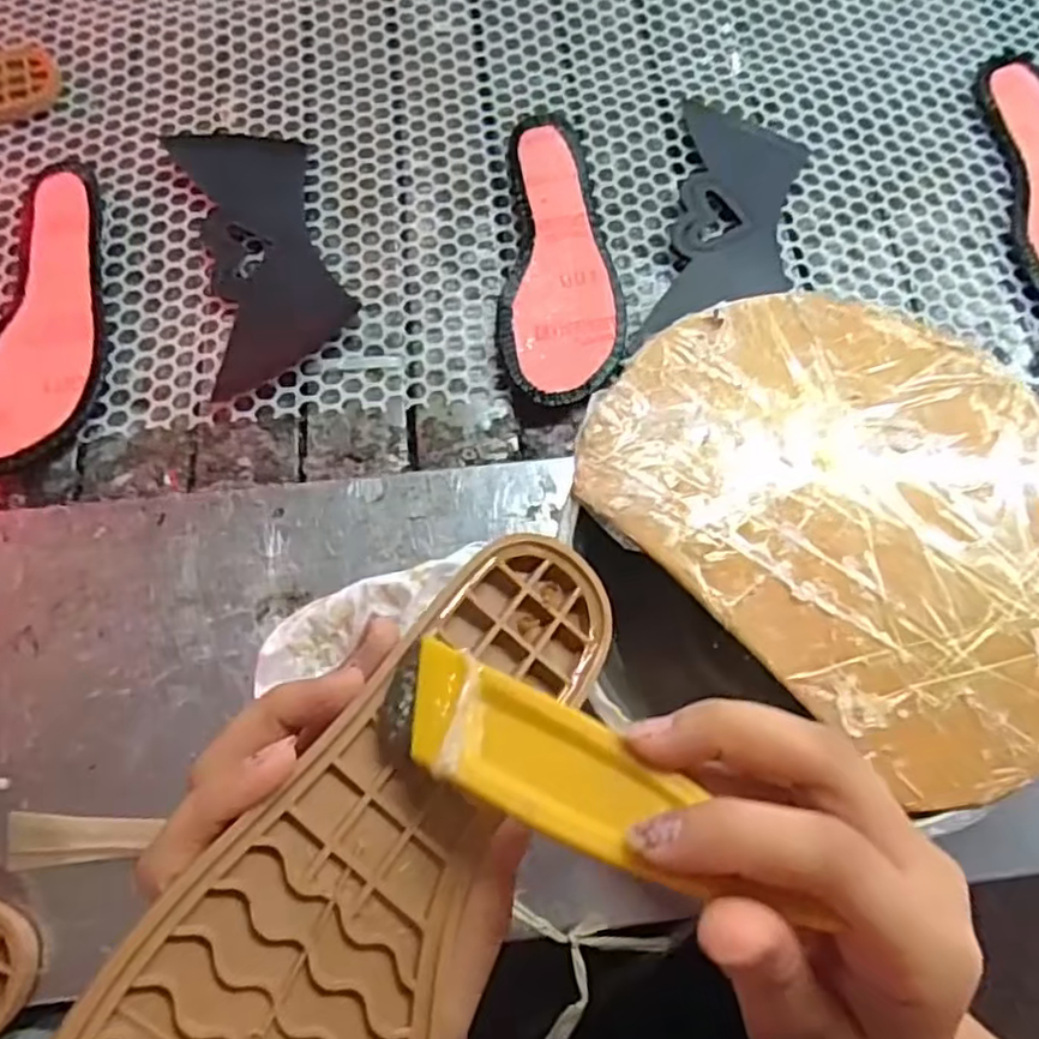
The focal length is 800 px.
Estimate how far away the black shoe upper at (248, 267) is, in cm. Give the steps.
Endpoints: (181, 132), (231, 400)
Physical span ≈ 18.2 cm
Span in pixels = √((231 − 181)² + (400 − 132)²) = 273 px
Distance from the camera = focal length × physical span / span in pixels = 800 × 18.2 / 273 = 53.3 cm
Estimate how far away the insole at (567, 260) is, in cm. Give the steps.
Endpoints: (560, 116), (560, 406)
Physical span ≈ 19.2 cm
Span in pixels = 406 − 116 = 290 px
Distance from the camera = focal length × physical span / span in pixels = 800 × 19.2 / 290 = 53.0 cm
